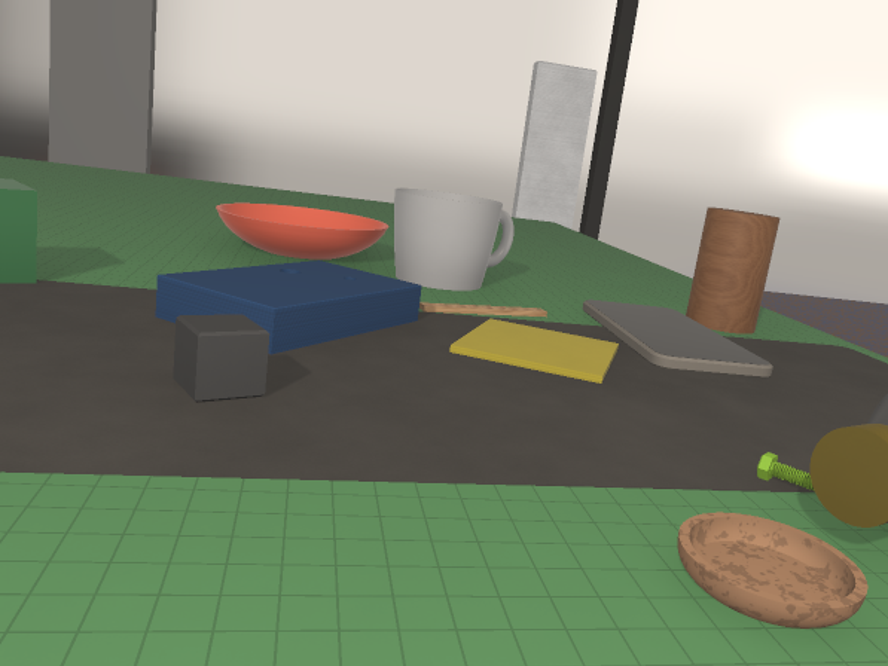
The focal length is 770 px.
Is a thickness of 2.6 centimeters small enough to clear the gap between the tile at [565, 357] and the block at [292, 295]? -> Yes.
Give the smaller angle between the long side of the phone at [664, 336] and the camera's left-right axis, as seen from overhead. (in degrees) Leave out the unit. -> 84
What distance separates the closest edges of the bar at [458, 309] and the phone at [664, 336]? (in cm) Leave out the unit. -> 3.6
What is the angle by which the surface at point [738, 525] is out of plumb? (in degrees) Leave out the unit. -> 13
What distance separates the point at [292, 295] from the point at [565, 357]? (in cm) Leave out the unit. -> 15.1
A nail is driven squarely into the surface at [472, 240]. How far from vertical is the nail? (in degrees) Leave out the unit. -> 83
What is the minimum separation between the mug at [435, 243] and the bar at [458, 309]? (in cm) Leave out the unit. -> 6.5
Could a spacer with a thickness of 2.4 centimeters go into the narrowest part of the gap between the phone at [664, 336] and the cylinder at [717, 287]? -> No.
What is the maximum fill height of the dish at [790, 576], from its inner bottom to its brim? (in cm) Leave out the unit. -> 0.7
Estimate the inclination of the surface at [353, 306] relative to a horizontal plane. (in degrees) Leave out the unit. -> 90
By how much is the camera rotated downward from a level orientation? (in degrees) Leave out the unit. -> 14
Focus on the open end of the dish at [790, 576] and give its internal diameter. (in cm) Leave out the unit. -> 4.5
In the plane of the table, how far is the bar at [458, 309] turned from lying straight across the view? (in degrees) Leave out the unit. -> 20
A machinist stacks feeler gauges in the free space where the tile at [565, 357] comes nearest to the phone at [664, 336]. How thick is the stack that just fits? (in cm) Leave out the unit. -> 1.0
